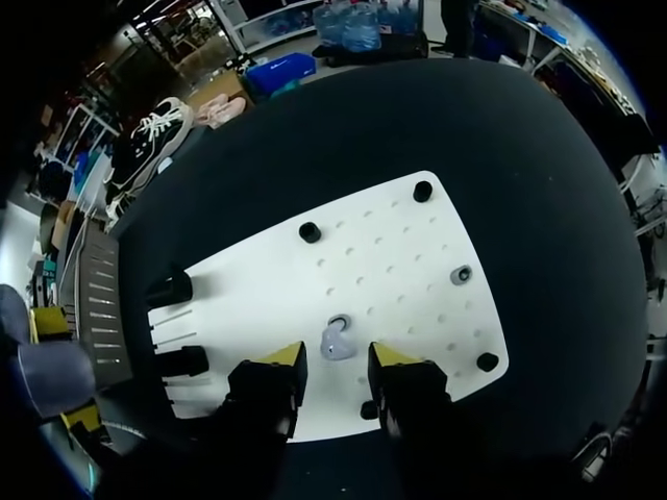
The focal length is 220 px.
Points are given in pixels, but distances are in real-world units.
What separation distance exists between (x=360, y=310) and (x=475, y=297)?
7.7 cm

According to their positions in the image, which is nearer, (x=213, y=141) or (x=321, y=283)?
(x=321, y=283)

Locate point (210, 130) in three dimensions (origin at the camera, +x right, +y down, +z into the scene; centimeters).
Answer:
(-33.8, -34.6, 43.2)

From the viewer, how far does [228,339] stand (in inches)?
5.64

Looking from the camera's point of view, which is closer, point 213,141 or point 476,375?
point 476,375

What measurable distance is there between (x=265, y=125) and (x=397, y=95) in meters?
0.145

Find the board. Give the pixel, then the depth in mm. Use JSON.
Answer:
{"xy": [396, 260], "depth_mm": 135}

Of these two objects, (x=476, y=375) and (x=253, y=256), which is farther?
(x=253, y=256)

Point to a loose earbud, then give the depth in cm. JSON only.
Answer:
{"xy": [336, 340], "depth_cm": 10.2}

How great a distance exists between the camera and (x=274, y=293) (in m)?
0.144

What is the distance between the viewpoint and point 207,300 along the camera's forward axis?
0.153 m

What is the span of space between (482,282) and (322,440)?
0.158 meters

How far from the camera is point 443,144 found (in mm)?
154

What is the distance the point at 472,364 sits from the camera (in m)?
0.112

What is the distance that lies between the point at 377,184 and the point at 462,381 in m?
0.151

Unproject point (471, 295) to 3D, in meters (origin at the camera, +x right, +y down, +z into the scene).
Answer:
(0.086, 0.022, 0.122)

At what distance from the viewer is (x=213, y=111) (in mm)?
509

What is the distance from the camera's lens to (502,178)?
13.8cm

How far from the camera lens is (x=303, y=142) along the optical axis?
178 mm
